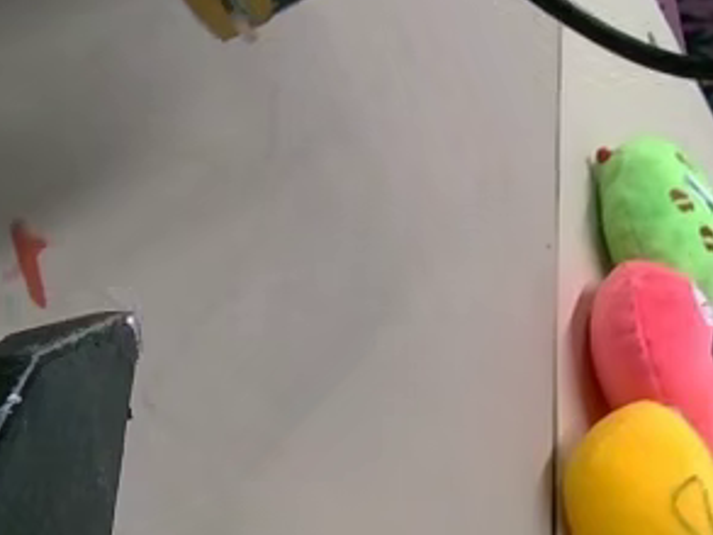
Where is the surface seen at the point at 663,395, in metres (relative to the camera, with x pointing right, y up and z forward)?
(0.113, -0.046, 0.351)

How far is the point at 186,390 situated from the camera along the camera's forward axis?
0.20 meters

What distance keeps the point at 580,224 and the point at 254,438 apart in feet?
0.88

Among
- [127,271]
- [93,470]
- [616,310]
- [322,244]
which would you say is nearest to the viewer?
[93,470]

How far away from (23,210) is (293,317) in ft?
0.26

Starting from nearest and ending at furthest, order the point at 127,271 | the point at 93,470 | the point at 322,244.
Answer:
the point at 93,470 → the point at 127,271 → the point at 322,244

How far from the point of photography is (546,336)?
380mm

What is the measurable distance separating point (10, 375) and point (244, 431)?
0.14 m

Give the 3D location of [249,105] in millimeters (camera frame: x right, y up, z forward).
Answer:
(-26, 41, 243)

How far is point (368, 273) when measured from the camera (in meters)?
0.27

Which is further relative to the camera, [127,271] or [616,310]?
[616,310]

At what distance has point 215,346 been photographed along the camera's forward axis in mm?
208

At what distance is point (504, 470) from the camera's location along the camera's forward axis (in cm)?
31.6

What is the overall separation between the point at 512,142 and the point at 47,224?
26.3cm

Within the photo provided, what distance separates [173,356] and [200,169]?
0.153 feet

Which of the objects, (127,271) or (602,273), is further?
(602,273)

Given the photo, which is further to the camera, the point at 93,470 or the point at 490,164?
the point at 490,164

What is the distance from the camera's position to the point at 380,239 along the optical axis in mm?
282

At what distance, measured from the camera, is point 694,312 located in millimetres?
375

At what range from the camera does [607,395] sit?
0.37m

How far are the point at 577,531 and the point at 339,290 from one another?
0.13 metres

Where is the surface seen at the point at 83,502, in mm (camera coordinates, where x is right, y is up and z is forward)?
(-24, -21, 85)

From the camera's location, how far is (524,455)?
33.2 cm
